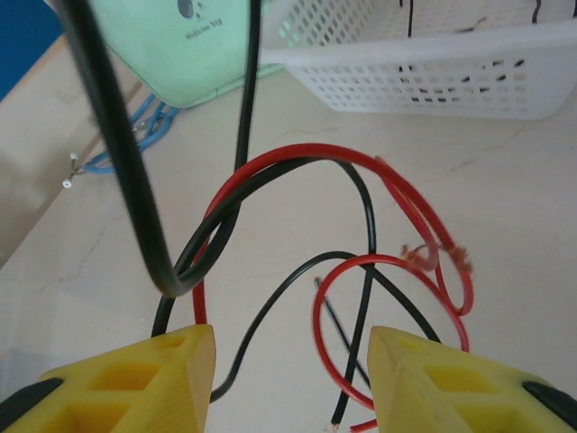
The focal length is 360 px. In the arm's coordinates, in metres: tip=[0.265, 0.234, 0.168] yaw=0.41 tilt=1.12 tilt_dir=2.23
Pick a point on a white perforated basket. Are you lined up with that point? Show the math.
White perforated basket: at (509, 68)
Spot straight below the gripper: (291, 343)
Offset right in the picture ≈ 0.102 m
Offset up in the picture ≈ 0.162 m
Picture right, in the arm's axes = (cos(yaw), sin(yaw)) = (cos(0.41), sin(0.41)) = (0.917, 0.399)
Picture up, in the arm's axes = (-sin(yaw), cos(yaw)) = (-0.399, 0.917)
Move = offset right × picture right + offset up × picture up = 0.102 × (0.917, 0.399) + 0.162 × (-0.399, 0.917) = (0.029, 0.189) m
Goal = tip + move = (0.265, 0.234) + (0.029, 0.189) = (0.294, 0.423) m
Length of the move = √(0.029² + 0.189²) = 0.191 m
Lined up (within 0.02 m)? 0.191 ≥ 0.02, so no
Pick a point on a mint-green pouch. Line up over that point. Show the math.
Mint-green pouch: at (183, 47)
Spot straight below the gripper: (291, 343)
Offset right in the picture ≈ -0.181 m
Offset up in the picture ≈ 0.385 m
Picture right, in the arm's axes = (cos(yaw), sin(yaw)) = (cos(0.41), sin(0.41)) = (0.917, 0.399)
Picture up, in the arm's axes = (-sin(yaw), cos(yaw)) = (-0.399, 0.917)
Move = offset right × picture right + offset up × picture up = -0.181 × (0.917, 0.399) + 0.385 × (-0.399, 0.917) = (-0.320, 0.281) m
Goal = tip + move = (0.265, 0.234) + (-0.320, 0.281) = (-0.055, 0.515) m
Length of the move = √((-0.320)² + 0.281²) = 0.426 m
Lined up already (within 0.02 m)? 0.426 ≥ 0.02, so no
